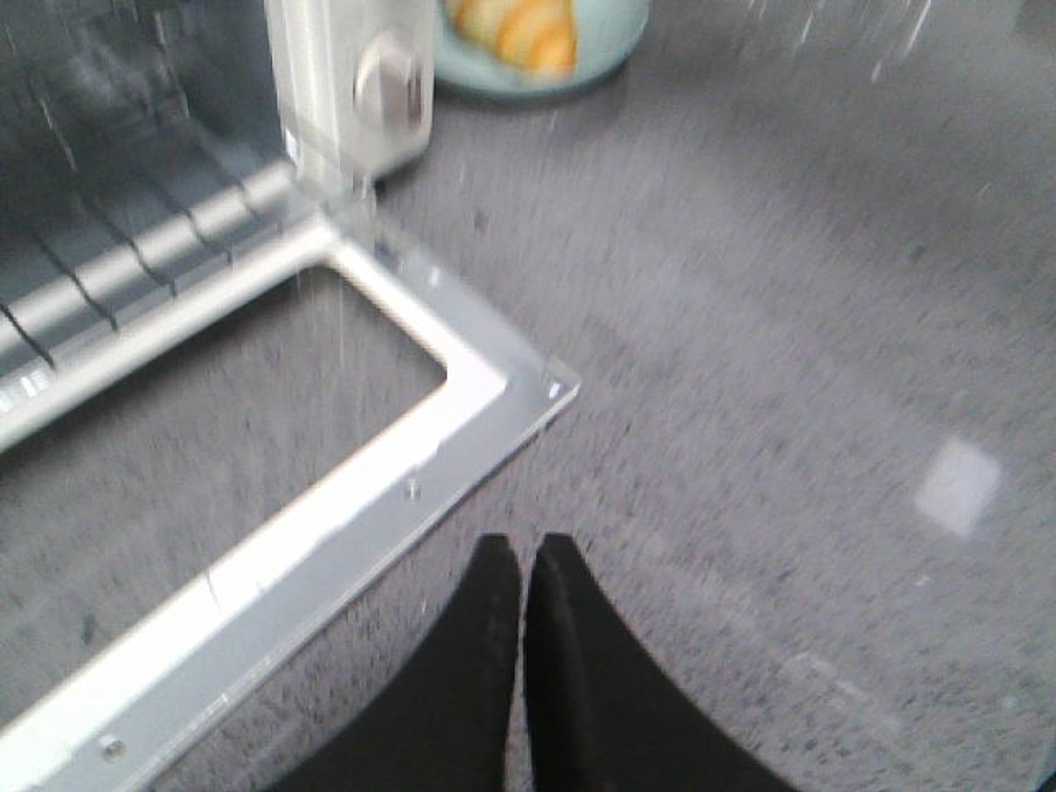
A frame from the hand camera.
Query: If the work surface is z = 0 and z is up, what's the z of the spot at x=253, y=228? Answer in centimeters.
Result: 4.5 centimetres
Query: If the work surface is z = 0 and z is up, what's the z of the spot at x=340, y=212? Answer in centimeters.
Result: 4.3 centimetres
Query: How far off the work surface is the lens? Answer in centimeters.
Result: 30.3 centimetres
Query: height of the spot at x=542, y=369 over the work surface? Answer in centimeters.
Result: 3.4 centimetres
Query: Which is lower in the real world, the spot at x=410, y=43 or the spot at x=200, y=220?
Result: The spot at x=200, y=220
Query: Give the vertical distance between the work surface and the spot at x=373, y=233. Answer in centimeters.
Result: 4.0 centimetres
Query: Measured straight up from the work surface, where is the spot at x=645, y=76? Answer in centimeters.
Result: 0.0 centimetres
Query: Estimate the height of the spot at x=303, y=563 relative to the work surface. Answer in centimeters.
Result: 3.3 centimetres
